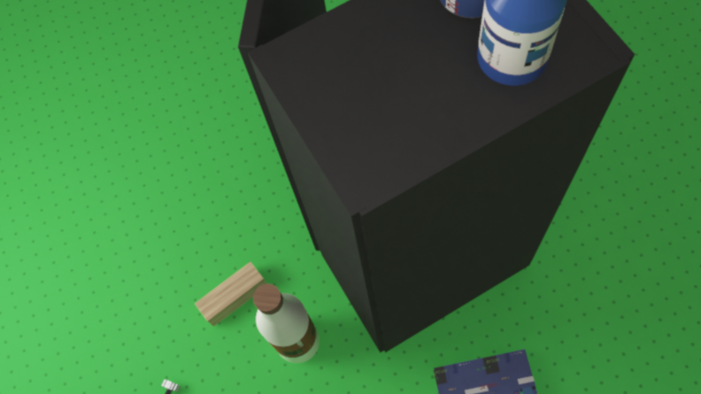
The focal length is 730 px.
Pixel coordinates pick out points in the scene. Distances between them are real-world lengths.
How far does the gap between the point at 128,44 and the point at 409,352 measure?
2.222 ft

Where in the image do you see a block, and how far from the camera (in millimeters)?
(230,294), 997 millimeters

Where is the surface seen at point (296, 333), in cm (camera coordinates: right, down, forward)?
(-6.3, 16.0, 86.0)

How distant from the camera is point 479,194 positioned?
0.618 meters

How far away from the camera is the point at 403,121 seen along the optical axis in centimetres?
54.0

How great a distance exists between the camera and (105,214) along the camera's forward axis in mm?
1096

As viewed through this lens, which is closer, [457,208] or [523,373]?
[457,208]

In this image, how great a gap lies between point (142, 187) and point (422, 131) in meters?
0.679

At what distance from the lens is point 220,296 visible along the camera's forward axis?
0.997 metres

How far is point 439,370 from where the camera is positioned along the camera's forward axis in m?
0.951

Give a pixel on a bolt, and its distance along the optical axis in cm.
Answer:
[167, 393], 97.2 cm

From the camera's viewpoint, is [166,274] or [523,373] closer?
[523,373]

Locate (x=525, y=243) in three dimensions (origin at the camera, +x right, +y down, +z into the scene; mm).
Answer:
(210, 55, 878)

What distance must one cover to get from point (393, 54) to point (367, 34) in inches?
1.07

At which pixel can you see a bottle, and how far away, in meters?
(285, 324), 0.838 meters

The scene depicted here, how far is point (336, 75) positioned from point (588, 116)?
211mm

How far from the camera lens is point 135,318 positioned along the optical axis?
1.031m

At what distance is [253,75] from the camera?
616mm

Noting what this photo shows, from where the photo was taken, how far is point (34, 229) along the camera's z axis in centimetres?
109.5
